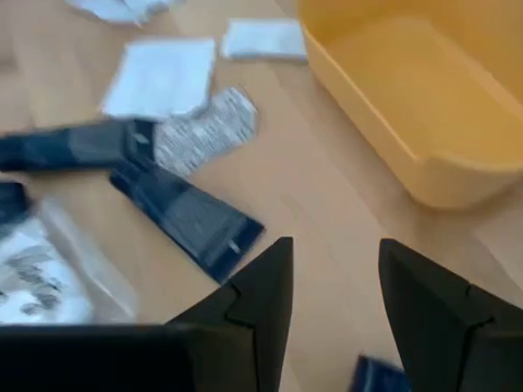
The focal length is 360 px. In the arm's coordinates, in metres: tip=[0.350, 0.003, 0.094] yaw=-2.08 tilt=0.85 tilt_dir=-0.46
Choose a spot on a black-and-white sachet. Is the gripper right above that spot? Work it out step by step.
Black-and-white sachet: at (205, 129)
Going straight down, the gripper lands at: (336, 313)
Error right in the picture: about -0.095 m
Error up in the picture: about 0.136 m
Picture right, in the arm's axes = (cos(yaw), sin(yaw)) = (cos(-2.08), sin(-2.08)) = (-0.487, -0.873)
Picture up, in the arm's axes = (-sin(yaw), cos(yaw)) = (0.873, -0.487)
Move = error right * picture right + error up * picture up = -0.095 * (-0.487, -0.873) + 0.136 * (0.873, -0.487) = (0.165, 0.017) m
Target = tip + move = (0.350, 0.003) + (0.165, 0.017) = (0.515, 0.020) m
Distance to move = sqrt(0.165^2 + 0.017^2) = 0.166 m
Lined up (within 0.02 m)? 0.166 >= 0.02, so no
